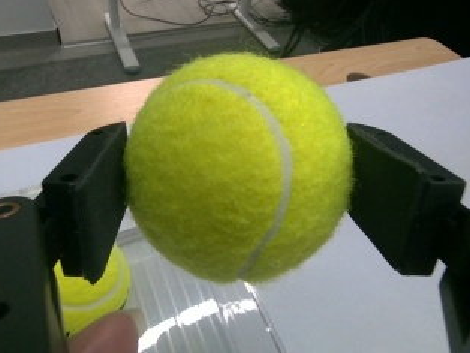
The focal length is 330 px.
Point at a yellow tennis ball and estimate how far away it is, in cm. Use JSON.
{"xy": [237, 165], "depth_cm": 8.0}
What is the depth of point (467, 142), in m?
0.40
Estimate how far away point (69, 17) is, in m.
1.79
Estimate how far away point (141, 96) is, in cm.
40.8
